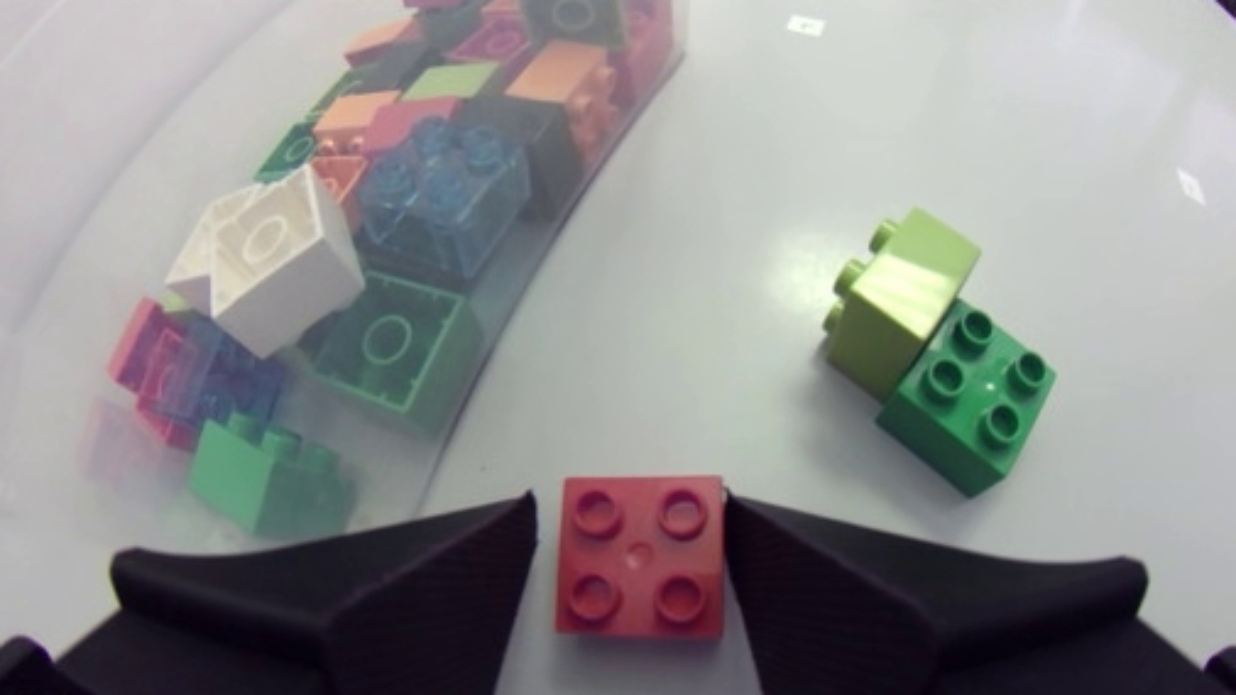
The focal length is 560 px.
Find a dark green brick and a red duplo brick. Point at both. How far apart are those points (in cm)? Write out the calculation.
Dark green brick: pixel (970, 397), depth ≈ 10.1 cm
Red duplo brick: pixel (644, 559), depth ≈ 10.1 cm
Gap across the image ≈ 7.5 cm
Depth gap = 10.1 - 10.1 = 0.0 cm
Total distance = √(gap across the image² + depth gap²) = √(7.5² + 0.0²) = 7.5 cm
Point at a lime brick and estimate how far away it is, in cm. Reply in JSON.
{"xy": [901, 302], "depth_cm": 10.1}
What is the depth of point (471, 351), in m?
0.132
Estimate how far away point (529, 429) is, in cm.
13.5
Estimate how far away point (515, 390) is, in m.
0.140
